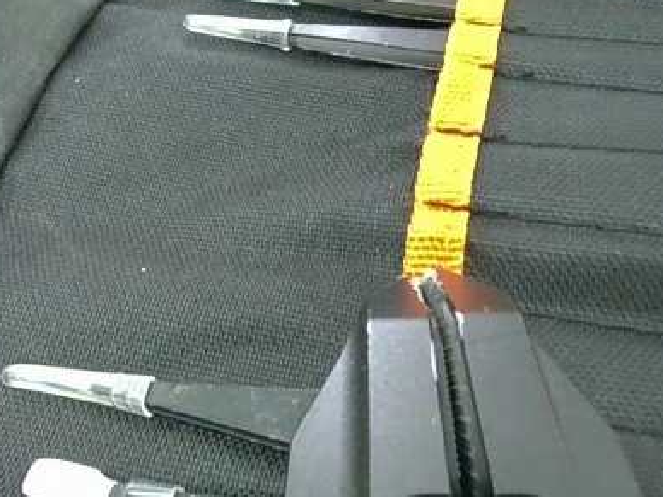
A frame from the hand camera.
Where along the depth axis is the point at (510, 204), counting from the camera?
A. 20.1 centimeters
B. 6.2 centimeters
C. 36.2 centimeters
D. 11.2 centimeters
D
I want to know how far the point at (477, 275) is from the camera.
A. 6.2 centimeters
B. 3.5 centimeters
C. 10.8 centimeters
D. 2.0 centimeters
C
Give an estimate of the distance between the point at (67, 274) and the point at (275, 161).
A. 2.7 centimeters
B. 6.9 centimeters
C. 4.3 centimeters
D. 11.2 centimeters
C
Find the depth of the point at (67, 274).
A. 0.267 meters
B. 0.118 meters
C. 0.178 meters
B
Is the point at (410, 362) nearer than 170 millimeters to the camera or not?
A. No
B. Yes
B
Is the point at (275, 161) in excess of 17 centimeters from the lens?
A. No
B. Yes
A
